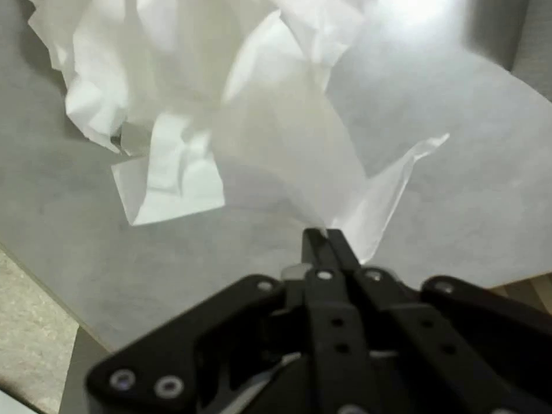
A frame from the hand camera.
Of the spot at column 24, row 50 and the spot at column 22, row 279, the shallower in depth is the spot at column 24, row 50.
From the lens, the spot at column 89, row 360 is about 0.922 m away.
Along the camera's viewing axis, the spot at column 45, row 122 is 0.395 m out.
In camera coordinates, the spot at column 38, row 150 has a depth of 0.413 m.
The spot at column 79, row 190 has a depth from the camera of 0.448 m.
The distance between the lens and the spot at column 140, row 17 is 0.265 m.
